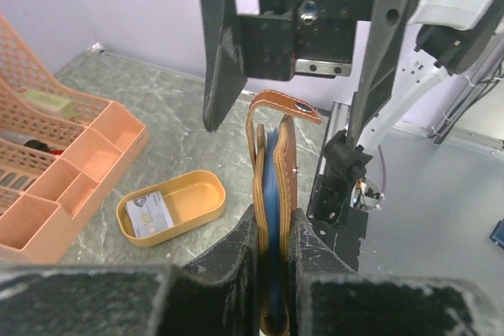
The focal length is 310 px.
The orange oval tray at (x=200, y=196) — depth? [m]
The camera is separated from the orange oval tray at (x=200, y=196) by 0.633 m.

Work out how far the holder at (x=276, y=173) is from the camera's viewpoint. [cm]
The camera is separated from the holder at (x=276, y=173) by 12.5 cm.

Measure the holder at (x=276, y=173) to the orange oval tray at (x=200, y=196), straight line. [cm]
As the crow flies, the holder at (x=276, y=173) to the orange oval tray at (x=200, y=196) is 54.1 cm.

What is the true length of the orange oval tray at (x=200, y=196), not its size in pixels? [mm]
The overall length of the orange oval tray at (x=200, y=196) works out to 195 mm.

